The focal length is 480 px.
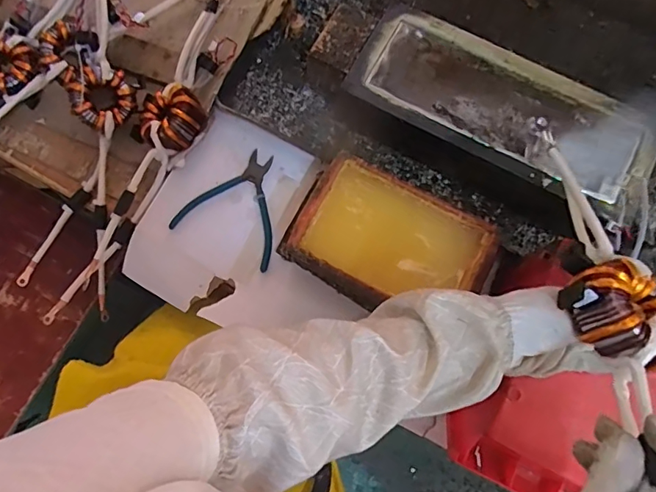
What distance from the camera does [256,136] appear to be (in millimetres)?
603

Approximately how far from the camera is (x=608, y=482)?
302 mm

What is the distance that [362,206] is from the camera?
546 mm

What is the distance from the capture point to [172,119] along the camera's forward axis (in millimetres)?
559

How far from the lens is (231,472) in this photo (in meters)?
0.295

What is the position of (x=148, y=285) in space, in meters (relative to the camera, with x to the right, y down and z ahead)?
(-0.212, 0.047, 0.548)

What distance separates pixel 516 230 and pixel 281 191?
290 millimetres

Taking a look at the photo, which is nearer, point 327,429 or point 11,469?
point 11,469

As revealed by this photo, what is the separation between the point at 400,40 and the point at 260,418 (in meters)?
0.458

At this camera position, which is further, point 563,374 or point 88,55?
point 88,55

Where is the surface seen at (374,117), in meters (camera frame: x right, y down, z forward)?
(0.058, -0.165, 0.617)

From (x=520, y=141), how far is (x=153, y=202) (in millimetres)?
430

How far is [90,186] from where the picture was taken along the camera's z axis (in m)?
0.584

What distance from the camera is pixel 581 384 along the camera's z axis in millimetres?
438

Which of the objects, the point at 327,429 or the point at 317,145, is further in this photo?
the point at 317,145

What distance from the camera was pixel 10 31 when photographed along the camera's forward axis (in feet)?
1.959

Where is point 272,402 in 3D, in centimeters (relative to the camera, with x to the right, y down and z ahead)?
(-3.5, 9.6, 29.3)

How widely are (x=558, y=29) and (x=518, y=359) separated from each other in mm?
520

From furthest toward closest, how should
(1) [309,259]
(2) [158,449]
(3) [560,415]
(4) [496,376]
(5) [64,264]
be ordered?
(5) [64,264], (1) [309,259], (3) [560,415], (4) [496,376], (2) [158,449]

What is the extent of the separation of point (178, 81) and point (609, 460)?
56.7 centimetres

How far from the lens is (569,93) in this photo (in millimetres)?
568

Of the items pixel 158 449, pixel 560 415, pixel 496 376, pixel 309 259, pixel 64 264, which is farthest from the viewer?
pixel 64 264

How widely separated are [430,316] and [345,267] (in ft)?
0.634
